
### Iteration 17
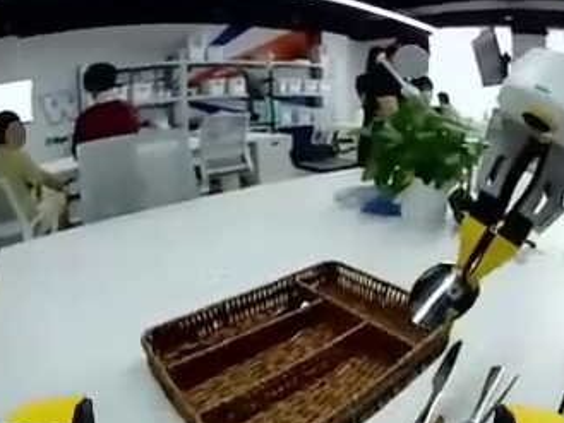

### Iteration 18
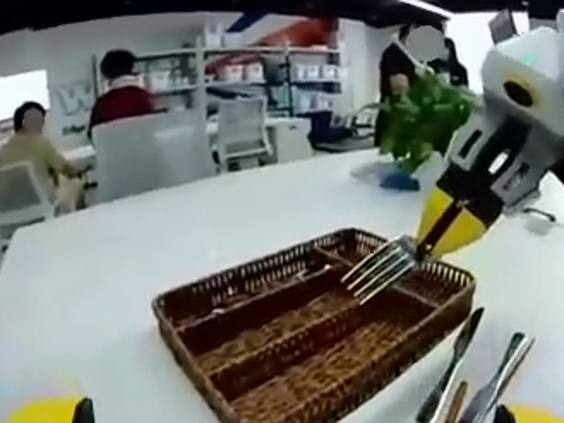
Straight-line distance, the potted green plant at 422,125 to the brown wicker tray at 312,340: 64.5 centimeters.
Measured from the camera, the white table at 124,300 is 51.4 centimeters away.
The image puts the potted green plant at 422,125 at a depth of 81.8 centimeters.
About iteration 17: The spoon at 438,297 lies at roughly 23.0 centimeters from the camera.
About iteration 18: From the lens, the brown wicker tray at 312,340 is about 37.1 centimeters away.
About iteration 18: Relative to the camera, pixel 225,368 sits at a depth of 31.5 centimeters.
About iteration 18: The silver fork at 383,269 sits 23.0 centimeters from the camera.
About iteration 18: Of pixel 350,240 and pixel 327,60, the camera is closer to pixel 350,240.
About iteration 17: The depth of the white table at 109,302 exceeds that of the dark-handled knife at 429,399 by 23.7 centimeters.
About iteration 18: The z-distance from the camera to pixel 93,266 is 63.5 centimeters.
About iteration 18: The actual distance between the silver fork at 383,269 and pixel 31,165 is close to 210.4 centimeters.
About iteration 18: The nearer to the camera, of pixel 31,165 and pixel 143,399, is pixel 143,399.
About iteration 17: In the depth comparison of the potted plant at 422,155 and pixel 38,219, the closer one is the potted plant at 422,155.
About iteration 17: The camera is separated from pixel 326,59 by 576.9 centimeters.
